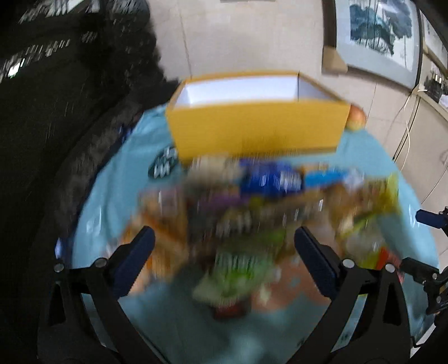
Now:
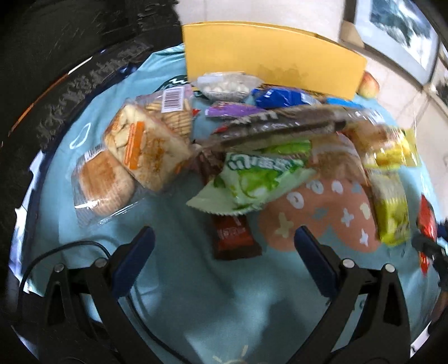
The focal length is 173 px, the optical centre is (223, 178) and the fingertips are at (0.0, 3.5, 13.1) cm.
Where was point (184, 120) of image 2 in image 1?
[180, 224]
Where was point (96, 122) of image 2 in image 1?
[105, 204]
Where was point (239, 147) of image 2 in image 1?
[226, 244]
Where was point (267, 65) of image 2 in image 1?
[250, 136]
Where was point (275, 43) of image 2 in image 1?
[255, 115]
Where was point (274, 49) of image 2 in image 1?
[255, 122]
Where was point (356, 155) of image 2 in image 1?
[330, 230]
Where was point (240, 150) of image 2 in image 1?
[227, 246]
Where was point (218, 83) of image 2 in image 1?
[204, 175]
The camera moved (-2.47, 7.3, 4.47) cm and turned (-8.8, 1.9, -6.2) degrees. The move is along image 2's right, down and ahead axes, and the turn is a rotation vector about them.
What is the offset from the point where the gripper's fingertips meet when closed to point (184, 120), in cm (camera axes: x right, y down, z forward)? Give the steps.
In image 1: (180, 224)
Lens distortion: too large to triangulate
Estimated depth ≈ 16.7 cm
Right of the camera ≈ -4.0 cm
Down from the camera ≈ -6.0 cm
Offset = (right, down, depth) - fingertips = (-4.0, -6.0, 16.7) - (0.0, 3.5, 13.1) = (-4.0, -9.5, 3.6) cm
Is that point where the fingertips would close? no
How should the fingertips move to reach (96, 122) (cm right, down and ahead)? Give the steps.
In image 1: (105, 204)
Lens distortion: too large to triangulate
Estimated depth ≈ 20.4 cm
Right of the camera ≈ -19.8 cm
Down from the camera ≈ -8.8 cm
Offset = (right, down, depth) - fingertips = (-19.8, -8.8, 20.4) - (0.0, 3.5, 13.1) = (-19.8, -12.3, 7.3) cm
Is that point where the fingertips would close? no
